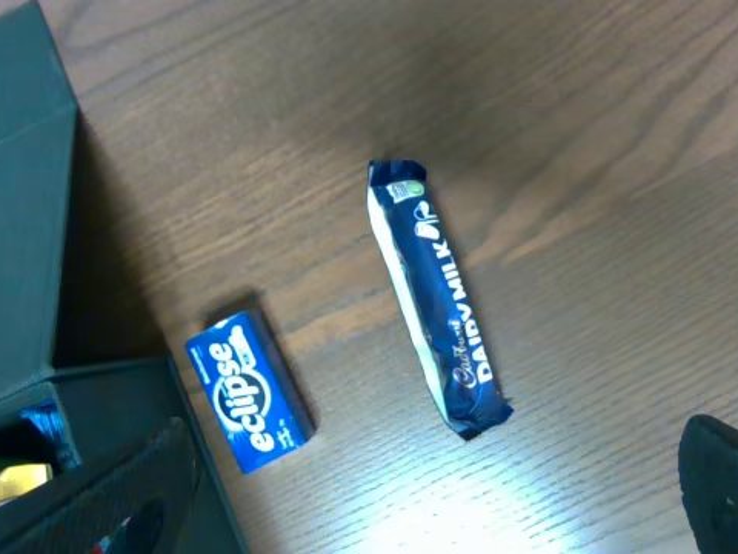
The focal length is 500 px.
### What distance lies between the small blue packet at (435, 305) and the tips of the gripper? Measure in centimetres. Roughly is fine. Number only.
16

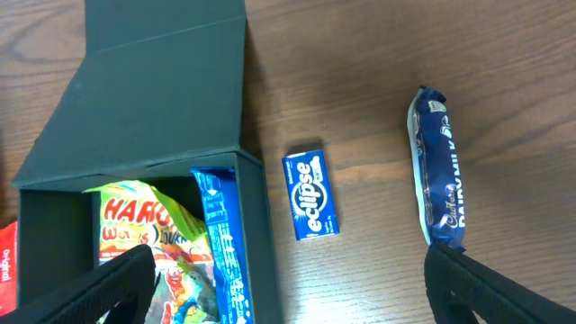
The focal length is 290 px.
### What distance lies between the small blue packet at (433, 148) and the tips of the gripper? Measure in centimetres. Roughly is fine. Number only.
20

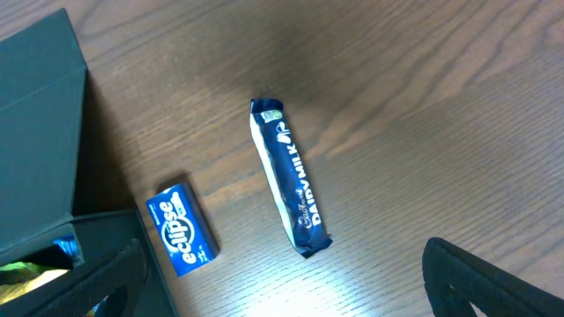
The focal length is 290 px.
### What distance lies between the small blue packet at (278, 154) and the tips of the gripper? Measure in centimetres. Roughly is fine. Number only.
16

